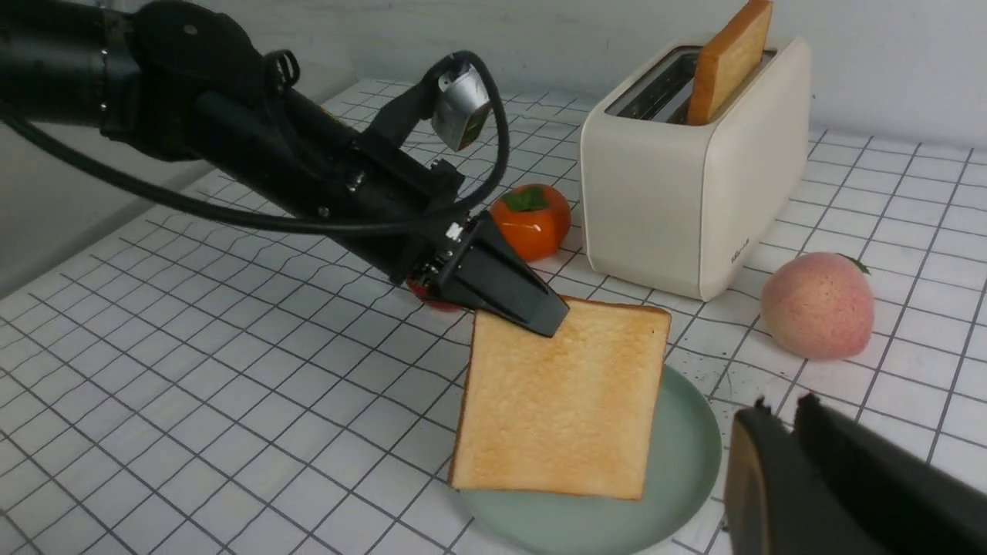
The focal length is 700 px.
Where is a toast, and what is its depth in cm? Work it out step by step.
Position in the image: (560, 398)
Endpoints: (544, 491), (576, 299)
Apparent size = sqrt((576 - 544)^2 + (491 - 299)^2) = 195 px
Actual size ≈ 12.0 cm
Distance = focal length * actual size / apparent size = 700 * 12.0 / 195 = 43.1 cm
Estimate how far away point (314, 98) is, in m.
1.188
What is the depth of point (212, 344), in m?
0.696
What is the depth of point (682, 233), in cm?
55.2
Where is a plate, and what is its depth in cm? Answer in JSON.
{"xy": [550, 523], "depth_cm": 46.5}
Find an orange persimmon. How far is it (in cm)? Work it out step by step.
Position in the image: (533, 216)
Endpoints: (519, 187), (552, 253)
Apparent size = sqrt((552 - 519)^2 + (253 - 187)^2) = 74 px
Actual size ≈ 7.7 cm
Distance = focal length * actual size / apparent size = 700 * 7.7 / 74 = 72.8 cm
